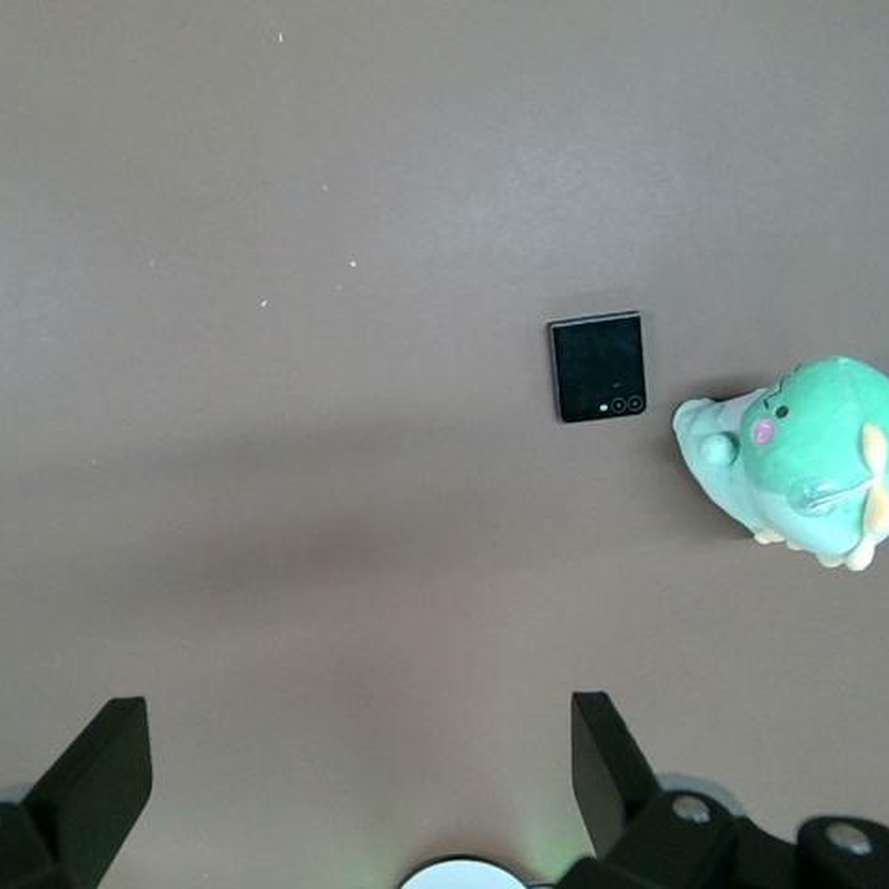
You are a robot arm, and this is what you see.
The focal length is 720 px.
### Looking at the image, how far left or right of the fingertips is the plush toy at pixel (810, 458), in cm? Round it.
25 right

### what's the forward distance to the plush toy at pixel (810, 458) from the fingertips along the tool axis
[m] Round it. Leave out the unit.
0.26

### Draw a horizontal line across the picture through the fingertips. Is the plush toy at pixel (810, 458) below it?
no

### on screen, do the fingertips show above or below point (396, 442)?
below

